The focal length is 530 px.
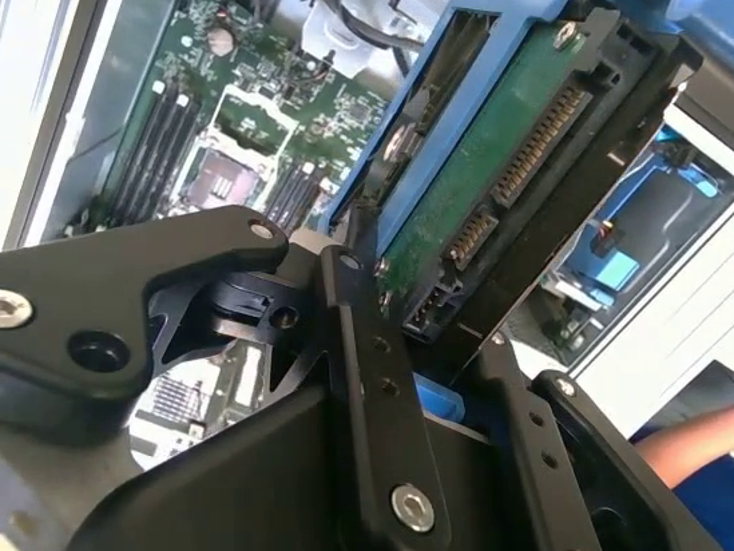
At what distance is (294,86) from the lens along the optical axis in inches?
17.87

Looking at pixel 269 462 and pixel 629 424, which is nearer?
pixel 269 462

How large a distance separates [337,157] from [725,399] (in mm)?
905

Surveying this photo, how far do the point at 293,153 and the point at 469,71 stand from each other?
360 mm

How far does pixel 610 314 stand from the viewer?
41.5 centimetres

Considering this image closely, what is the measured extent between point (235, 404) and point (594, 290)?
0.327 m

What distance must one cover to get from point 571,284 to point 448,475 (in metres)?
0.345

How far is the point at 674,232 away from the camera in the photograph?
39.4 centimetres

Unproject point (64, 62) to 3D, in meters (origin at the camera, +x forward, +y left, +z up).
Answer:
(0.303, 0.173, 0.122)

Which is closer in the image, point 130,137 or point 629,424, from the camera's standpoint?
point 130,137

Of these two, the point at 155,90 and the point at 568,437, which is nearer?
the point at 568,437

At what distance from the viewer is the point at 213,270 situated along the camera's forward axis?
0.305ft

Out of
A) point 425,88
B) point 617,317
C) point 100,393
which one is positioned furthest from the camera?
point 617,317

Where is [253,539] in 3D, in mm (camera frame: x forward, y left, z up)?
(61, 13, -30)

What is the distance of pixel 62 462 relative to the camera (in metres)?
0.063

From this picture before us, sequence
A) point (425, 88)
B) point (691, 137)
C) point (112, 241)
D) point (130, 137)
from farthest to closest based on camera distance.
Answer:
point (130, 137) → point (691, 137) → point (425, 88) → point (112, 241)

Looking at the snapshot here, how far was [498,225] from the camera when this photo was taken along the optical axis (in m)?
0.106

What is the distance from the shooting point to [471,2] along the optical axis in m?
0.162

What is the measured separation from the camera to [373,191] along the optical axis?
16.7cm

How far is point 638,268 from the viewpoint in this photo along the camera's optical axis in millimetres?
404

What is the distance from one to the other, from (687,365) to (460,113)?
68.8cm

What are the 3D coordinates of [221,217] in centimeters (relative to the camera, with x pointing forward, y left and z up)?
(10.4, 2.8, 1.1)

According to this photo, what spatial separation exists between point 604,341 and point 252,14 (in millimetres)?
393
